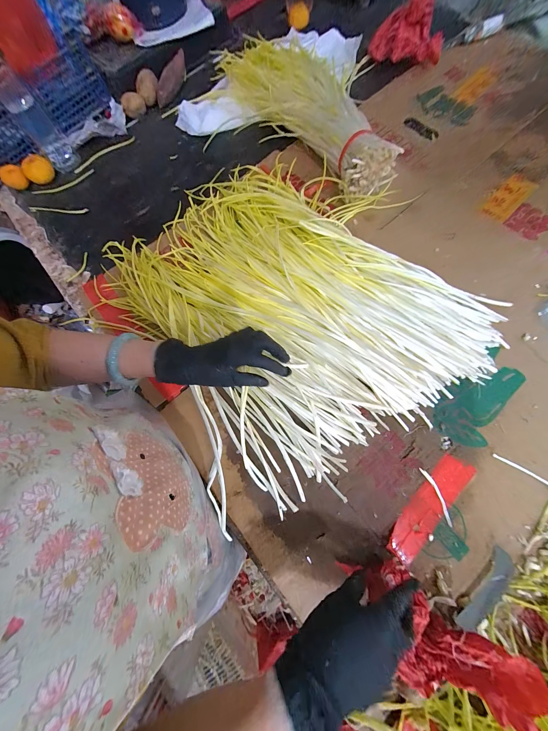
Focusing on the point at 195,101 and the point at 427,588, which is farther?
the point at 195,101

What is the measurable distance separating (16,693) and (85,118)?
0.908 metres

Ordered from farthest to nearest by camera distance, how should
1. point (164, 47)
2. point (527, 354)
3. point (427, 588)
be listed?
point (164, 47)
point (527, 354)
point (427, 588)

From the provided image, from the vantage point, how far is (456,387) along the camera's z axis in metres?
0.366

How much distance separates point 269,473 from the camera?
358 mm

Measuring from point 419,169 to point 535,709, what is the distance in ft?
2.472

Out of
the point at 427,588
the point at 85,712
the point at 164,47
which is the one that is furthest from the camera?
the point at 164,47

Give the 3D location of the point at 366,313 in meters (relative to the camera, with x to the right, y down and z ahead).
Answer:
(0.151, -0.085, 0.387)

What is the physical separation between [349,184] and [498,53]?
518mm

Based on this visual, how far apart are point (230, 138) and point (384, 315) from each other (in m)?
0.545

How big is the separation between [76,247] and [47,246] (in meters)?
0.064

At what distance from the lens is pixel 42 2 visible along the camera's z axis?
518 millimetres

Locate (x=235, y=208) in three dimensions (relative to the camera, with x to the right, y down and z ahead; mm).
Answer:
(-74, -305, 461)

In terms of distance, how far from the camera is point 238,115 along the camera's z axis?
0.527m

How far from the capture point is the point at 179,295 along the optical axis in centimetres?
42.5

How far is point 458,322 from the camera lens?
1.219 feet

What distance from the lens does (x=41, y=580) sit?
12.8cm

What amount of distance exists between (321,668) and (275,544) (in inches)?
5.77

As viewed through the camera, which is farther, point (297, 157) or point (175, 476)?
point (297, 157)

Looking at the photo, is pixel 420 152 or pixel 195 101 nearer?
pixel 420 152

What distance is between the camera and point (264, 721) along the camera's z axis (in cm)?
17.9

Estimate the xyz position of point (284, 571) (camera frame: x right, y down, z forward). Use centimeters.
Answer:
(1.4, 28.4, 32.6)

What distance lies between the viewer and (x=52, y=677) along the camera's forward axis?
0.365 ft
